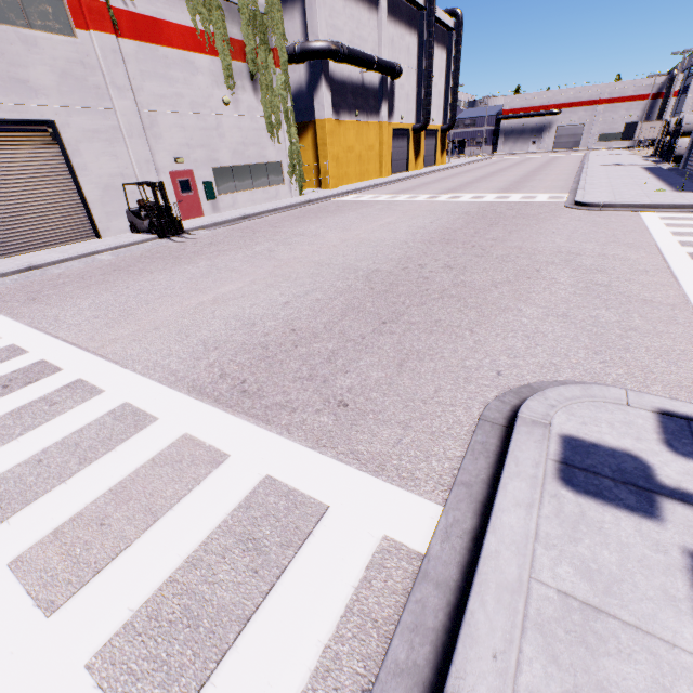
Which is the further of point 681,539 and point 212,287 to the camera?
point 212,287

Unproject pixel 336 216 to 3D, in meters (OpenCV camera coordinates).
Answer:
(-0.55, -6.99, 18.56)

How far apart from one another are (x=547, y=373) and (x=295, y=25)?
31.8m

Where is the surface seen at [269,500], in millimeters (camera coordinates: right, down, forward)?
(-782, 1559, 3500)

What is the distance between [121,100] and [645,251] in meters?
20.5

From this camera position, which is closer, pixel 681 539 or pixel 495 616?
pixel 495 616

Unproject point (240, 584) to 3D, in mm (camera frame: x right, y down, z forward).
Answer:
(-863, 1943, 2832)

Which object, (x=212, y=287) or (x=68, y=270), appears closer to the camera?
(x=212, y=287)

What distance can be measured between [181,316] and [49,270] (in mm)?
7948

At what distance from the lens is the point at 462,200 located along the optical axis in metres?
20.5

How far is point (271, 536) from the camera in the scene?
125 inches

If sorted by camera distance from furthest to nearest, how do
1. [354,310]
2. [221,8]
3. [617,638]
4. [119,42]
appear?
1. [221,8]
2. [119,42]
3. [354,310]
4. [617,638]

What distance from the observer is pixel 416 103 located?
1583 inches

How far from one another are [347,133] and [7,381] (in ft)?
103

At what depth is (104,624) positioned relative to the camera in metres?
2.64

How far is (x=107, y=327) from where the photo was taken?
7543 mm

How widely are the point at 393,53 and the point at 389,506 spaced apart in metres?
43.0

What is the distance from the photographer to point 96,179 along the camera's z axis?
49.0ft

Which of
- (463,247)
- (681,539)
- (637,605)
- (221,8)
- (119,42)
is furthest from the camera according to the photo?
(221,8)

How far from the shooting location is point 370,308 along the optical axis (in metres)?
7.57

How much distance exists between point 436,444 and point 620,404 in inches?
85.9

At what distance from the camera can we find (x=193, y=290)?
30.6ft

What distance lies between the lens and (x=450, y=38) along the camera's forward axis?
43906mm
